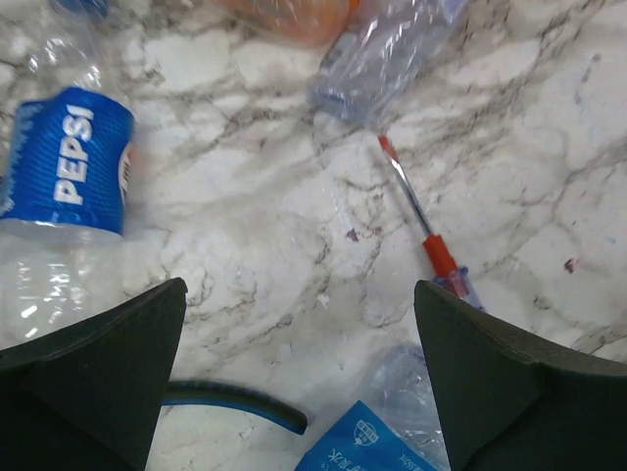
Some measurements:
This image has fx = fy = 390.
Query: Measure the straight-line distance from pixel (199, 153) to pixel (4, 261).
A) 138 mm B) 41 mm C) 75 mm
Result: A
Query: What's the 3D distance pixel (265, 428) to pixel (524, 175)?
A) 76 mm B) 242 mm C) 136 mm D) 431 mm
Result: B
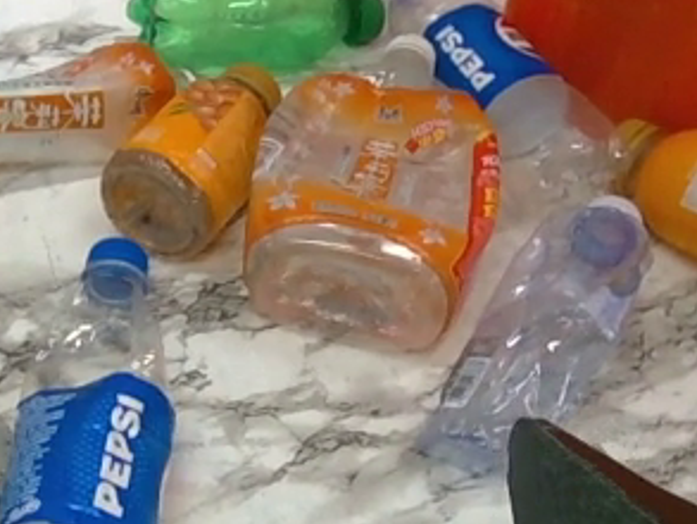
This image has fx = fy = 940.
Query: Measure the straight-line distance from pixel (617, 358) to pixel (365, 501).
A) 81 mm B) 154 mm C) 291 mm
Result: B
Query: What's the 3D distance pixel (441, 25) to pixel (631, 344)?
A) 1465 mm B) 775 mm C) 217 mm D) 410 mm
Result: C
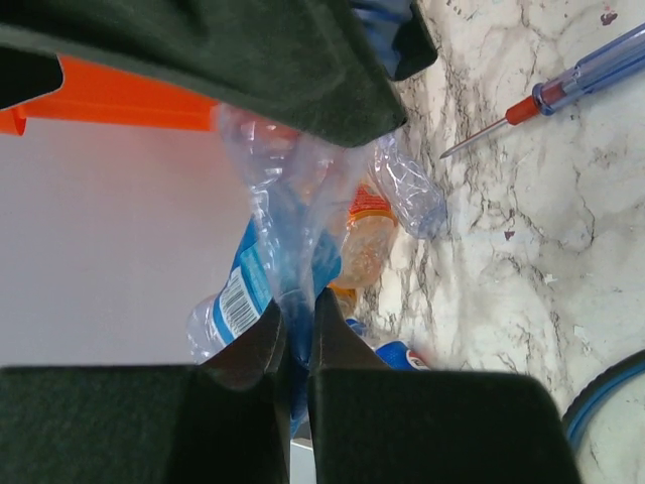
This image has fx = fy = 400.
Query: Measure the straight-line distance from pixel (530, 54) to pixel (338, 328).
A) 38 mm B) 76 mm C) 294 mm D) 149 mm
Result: C
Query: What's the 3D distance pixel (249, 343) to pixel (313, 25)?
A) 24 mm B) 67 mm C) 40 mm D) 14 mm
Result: B
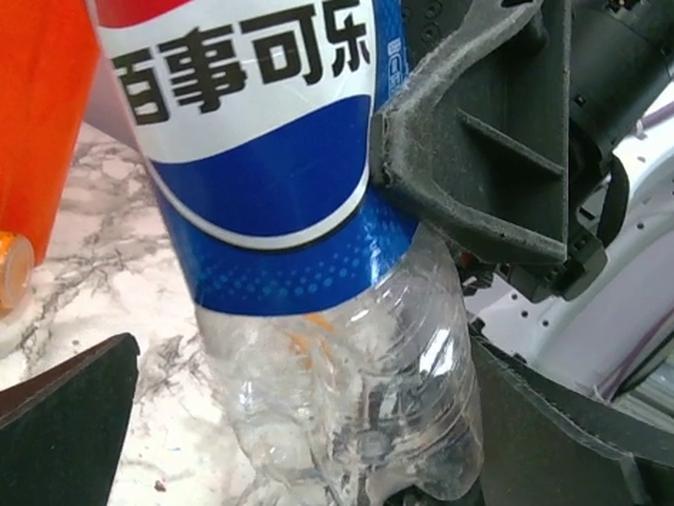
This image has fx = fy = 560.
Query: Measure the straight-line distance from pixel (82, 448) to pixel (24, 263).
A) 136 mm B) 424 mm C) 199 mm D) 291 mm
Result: B
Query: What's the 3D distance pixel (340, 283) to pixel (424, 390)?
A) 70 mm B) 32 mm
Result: B
